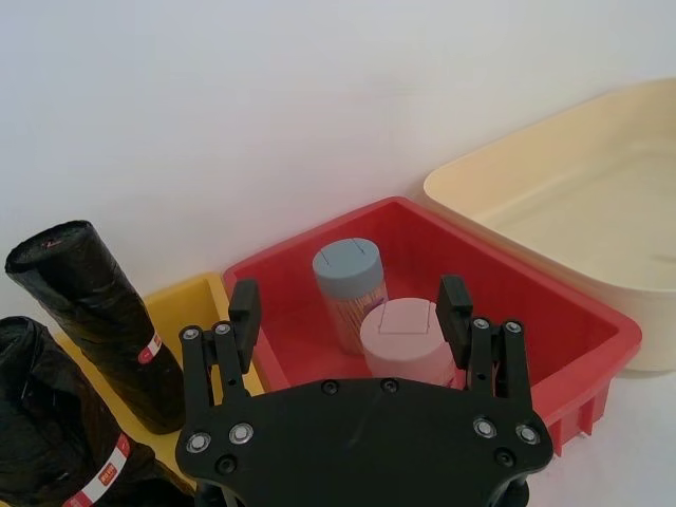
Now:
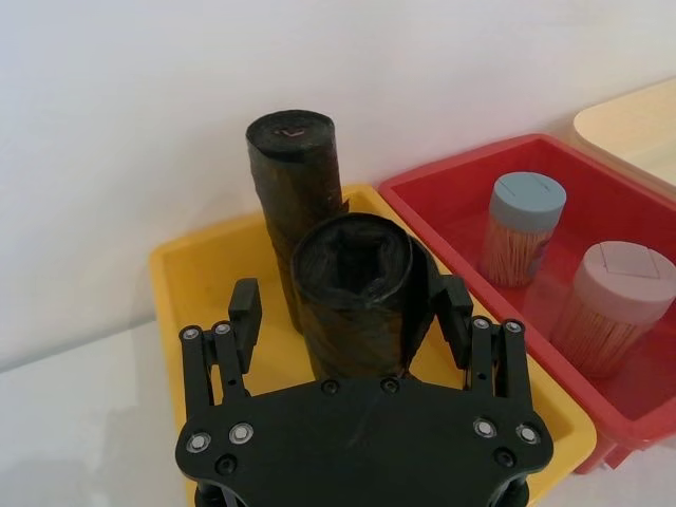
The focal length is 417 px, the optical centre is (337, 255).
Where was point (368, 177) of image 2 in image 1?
[212, 267]
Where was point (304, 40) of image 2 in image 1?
[94, 160]
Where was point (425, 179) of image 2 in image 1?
[272, 259]
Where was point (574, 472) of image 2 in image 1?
out of view
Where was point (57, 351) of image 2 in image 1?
out of view
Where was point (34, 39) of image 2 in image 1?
out of view
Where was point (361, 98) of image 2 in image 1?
[175, 198]
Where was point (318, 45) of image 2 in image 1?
[110, 162]
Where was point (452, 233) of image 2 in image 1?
[322, 307]
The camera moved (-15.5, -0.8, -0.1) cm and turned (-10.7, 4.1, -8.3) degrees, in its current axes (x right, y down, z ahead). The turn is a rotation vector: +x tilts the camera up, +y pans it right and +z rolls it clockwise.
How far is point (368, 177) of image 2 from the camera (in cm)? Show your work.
Same point in image 1: (212, 267)
Lens distortion: small
Without the rotation = (212, 267) rotated by (10.7, -4.1, 8.3) degrees = (182, 167)
Disparity in x = 182 - 368 = -186 px
Pixels from centre = 182 - 337 = -155 px
Depth = (focal length * move right - pixels from centre * move ahead) / disparity = (417 * (-15.5) - (-155) * (-0.1)) / (-186) = (-6463.5 - 15.5) / (-186) = -6479 / (-186) = 34.8 cm
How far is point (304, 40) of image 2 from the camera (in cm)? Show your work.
Same point in image 1: (94, 160)
Lens distortion: small
Without the rotation = (94, 160) rotated by (10.7, -4.1, 8.3) degrees = (57, 25)
Disparity in x = 57 - 304 = -247 px
Pixels from centre = 57 - 337 = -280 px
Depth = (focal length * move right - pixels from centre * move ahead) / disparity = (417 * (-15.5) - (-280) * (-0.1)) / (-247) = (-6463.5 - 28) / (-247) = -6491.5 / (-247) = 26.3 cm
